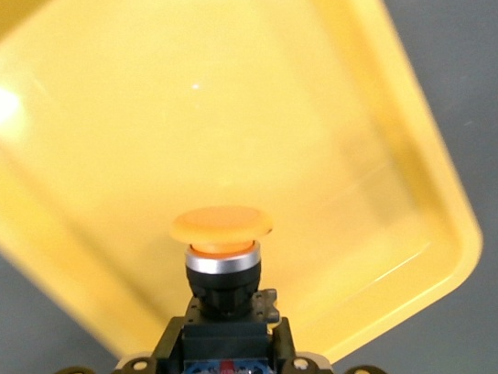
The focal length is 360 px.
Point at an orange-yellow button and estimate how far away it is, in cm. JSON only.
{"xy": [215, 229], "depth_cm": 14.0}
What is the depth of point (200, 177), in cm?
24.6
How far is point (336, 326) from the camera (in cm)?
28.6
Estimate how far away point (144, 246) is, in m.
0.259
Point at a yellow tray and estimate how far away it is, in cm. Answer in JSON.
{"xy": [109, 115], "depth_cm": 22.5}
